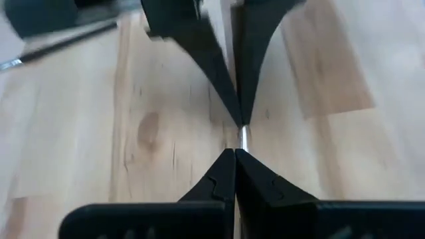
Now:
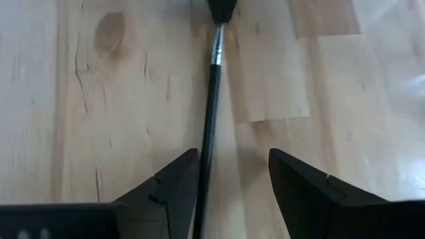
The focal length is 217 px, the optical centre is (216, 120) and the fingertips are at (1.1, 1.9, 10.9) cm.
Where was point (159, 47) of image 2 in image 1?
[185, 138]
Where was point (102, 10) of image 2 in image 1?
[143, 112]
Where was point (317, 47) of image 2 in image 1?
[327, 125]
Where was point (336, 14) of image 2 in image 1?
[345, 89]
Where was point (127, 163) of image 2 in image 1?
out of view
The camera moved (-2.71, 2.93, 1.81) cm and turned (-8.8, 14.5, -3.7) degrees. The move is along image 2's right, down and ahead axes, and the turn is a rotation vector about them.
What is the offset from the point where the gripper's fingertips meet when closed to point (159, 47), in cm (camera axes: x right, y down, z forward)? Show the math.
Match in image 1: (185, 138)
Lens distortion: small
With the camera's turn undone = (185, 138) rotated by (8.8, -14.5, 3.7) degrees = (125, 100)
Parallax in y = 100 - 47 = 53 px
Pixels from centre = 100 - 120 = -20 px
Depth = (focal length × move down - pixels from centre × move ahead) / parallax = (217 × 2.93 - (-20) × 1.81) / 53 = (635.81 - (-36.2)) / 53 = 672.01 / 53 = 12.7 cm
Right of the camera = (x - centre x) × depth / focal length = (159 - 216) × 12.7 / 217 = -3.3 cm
Down from the camera = (y - centre y) × depth / focal length = (47 - 120) × 12.7 / 217 = -4.3 cm
From the fingertips = (right, down, depth) - fingertips = (-3.3, -4.3, 12.7) - (1.1, 1.9, 10.9) = (-4.4, -6.2, 1.8) cm
If I closed now, would that point be between the fingertips? no
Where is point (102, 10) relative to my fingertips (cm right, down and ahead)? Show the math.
Match in image 1: (143, 112)
Lens distortion: small
With the camera's turn undone = (143, 112) rotated by (8.8, -14.5, 3.7) degrees = (74, 67)
Parallax in y = 67 - 10 = 57 px
Pixels from centre = 67 - 120 = -53 px
Depth = (focal length × move down - pixels from centre × move ahead) / parallax = (217 × 2.93 - (-53) × 1.81) / 57 = (635.81 - (-95.93)) / 57 = 731.74 / 57 = 12.8 cm
Right of the camera = (x - centre x) × depth / focal length = (102 - 216) × 12.8 / 217 = -6.7 cm
Down from the camera = (y - centre y) × depth / focal length = (10 - 120) × 12.8 / 217 = -6.5 cm
From the fingertips = (right, down, depth) - fingertips = (-6.7, -6.5, 12.8) - (1.1, 1.9, 10.9) = (-7.8, -8.4, 1.9) cm
If I closed now, would that point be between the fingertips? no
